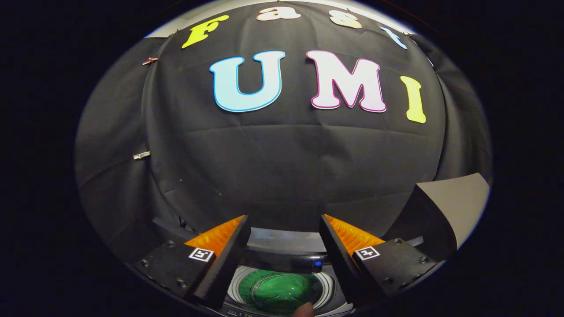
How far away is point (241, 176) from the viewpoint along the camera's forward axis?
2.043 ft

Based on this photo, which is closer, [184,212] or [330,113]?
[330,113]

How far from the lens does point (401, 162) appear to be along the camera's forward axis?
55.8 cm

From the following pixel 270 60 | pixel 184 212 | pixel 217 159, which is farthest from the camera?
pixel 184 212

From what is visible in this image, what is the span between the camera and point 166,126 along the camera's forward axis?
538 millimetres

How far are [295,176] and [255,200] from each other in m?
0.237

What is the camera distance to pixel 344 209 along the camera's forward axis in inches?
25.77

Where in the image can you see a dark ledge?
(167,229)

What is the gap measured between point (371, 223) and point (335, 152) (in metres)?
0.583

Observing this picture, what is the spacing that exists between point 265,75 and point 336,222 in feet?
1.948

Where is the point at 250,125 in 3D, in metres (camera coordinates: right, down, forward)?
(-0.141, -0.178, 0.546)

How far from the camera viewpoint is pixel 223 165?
1.998 ft

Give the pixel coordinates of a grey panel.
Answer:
[454, 207]

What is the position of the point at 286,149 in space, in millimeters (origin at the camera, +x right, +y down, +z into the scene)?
(4, -68, 576)

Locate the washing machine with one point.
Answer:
[282, 246]

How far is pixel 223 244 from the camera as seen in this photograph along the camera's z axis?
0.287ft

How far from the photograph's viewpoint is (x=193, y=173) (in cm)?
63.9

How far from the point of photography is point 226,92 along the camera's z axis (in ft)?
1.612

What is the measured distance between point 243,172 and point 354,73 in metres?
0.697

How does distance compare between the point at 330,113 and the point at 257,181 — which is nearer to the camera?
the point at 330,113
